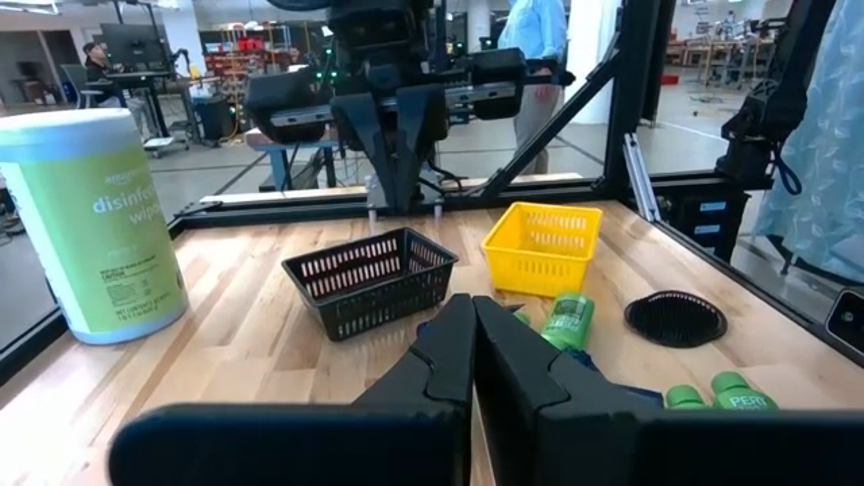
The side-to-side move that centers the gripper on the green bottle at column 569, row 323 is 107 mm right.
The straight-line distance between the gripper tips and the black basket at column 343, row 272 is 401 mm.
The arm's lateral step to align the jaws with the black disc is 217 mm right.
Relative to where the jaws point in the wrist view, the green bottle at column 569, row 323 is 138 mm down.
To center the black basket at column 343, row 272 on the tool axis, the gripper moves 114 mm left and 140 mm down.
